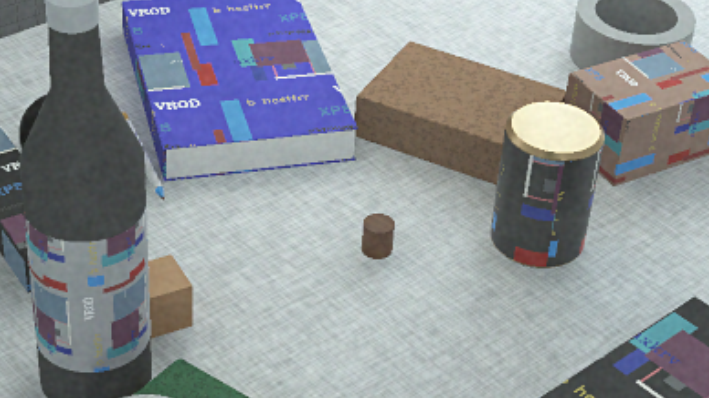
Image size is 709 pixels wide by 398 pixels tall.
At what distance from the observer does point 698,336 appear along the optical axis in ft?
3.54

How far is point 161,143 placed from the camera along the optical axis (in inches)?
47.54

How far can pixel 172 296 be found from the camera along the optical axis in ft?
3.48

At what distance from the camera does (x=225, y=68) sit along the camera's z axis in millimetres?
1298

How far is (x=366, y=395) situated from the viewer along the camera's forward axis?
1040 mm

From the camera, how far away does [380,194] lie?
122.2 centimetres
